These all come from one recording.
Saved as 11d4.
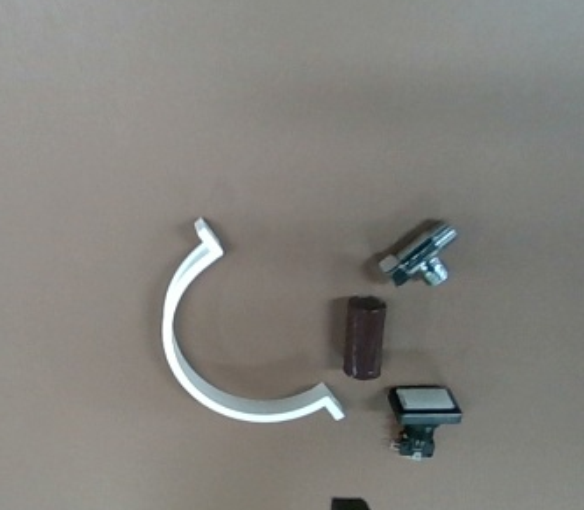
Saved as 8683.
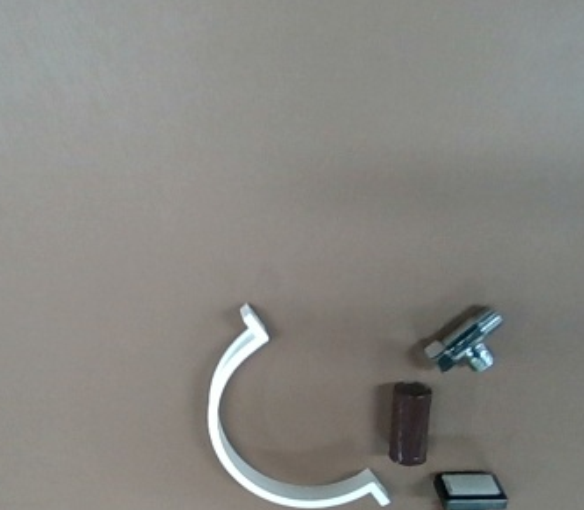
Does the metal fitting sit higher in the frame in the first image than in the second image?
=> Yes.
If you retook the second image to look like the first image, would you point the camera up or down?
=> Down.
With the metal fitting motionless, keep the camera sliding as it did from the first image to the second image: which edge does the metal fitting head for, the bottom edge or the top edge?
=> The bottom edge.
